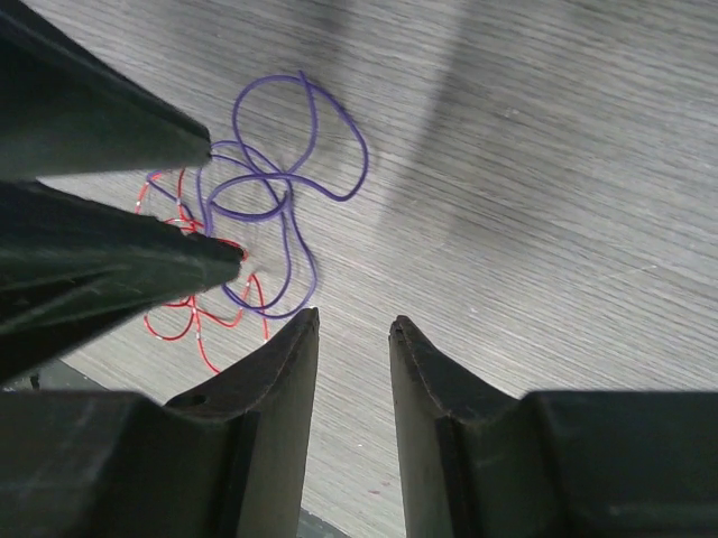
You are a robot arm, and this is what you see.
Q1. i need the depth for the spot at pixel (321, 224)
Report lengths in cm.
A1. 19.8 cm

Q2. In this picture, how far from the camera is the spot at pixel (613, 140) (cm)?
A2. 13.8 cm

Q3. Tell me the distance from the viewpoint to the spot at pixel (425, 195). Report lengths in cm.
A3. 17.2 cm

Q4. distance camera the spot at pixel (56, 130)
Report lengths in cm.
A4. 12.3 cm

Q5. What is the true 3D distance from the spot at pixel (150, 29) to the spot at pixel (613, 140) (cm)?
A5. 18.6 cm

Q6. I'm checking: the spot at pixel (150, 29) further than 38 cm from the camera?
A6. no

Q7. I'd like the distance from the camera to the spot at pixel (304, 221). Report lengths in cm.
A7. 20.1 cm

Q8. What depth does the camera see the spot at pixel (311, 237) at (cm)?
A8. 20.3 cm

